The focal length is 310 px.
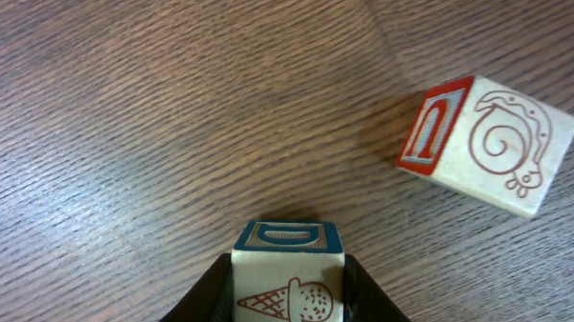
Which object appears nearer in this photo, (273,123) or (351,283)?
(351,283)

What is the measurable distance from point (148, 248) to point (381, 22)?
0.383 ft

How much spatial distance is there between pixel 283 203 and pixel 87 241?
2.90 inches

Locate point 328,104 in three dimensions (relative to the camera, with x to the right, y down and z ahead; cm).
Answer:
(1.5, -2.0, 10.9)

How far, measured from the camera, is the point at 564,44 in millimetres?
107

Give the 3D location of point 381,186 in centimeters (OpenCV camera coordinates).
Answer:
(3.4, 0.9, 11.1)

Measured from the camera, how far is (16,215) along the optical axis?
113 millimetres

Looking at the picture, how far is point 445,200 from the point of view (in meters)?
0.111

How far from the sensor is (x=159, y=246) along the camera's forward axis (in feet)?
0.373

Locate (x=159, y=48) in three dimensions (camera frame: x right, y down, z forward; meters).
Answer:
(-0.045, -0.040, 0.108)

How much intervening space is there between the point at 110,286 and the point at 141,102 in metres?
0.069

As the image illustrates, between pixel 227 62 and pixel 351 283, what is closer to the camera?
pixel 351 283

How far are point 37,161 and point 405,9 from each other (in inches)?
5.61

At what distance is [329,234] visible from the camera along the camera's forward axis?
96mm

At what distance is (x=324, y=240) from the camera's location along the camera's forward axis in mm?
90

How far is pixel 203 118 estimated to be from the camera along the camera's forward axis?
11.0cm

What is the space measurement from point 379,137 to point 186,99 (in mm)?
70

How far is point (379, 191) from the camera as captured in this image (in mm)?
111

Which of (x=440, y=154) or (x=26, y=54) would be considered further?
(x=26, y=54)

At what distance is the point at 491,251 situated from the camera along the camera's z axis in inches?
4.44

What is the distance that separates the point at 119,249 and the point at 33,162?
44 millimetres
